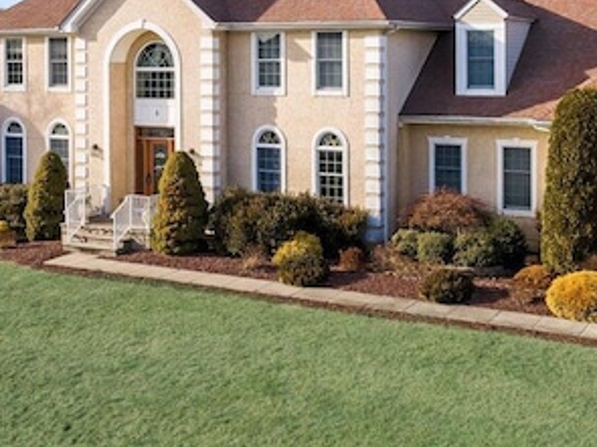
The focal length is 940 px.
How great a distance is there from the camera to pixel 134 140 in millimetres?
29202

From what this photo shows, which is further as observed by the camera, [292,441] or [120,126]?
[120,126]

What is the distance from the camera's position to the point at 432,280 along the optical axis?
20.8m

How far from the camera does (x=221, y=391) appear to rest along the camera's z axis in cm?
1650

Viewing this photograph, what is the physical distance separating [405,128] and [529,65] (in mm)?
3856

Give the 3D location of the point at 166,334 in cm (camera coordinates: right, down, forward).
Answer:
(-267, 225, 1957)

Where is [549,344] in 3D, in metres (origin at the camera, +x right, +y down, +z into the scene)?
(4.75, 2.29, 17.83)

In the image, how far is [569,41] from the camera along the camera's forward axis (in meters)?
25.9

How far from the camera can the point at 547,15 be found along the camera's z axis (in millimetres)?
26952

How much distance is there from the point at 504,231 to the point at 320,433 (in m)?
10.5

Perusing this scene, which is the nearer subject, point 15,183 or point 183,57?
point 183,57

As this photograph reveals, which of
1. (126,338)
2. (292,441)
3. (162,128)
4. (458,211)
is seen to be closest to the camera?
(292,441)

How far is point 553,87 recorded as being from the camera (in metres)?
24.5

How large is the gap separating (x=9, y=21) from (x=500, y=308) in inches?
772

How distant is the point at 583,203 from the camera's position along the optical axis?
840 inches

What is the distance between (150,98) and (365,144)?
7359 mm

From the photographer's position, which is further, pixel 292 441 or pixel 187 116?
pixel 187 116

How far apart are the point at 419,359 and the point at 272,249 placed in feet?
26.3

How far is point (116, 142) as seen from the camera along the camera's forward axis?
1132 inches

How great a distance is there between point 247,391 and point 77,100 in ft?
50.1

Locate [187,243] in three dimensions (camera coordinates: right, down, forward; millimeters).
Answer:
(-2975, 520, 25507)

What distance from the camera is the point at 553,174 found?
71.2ft

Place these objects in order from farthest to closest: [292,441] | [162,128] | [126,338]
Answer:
[162,128] > [126,338] > [292,441]
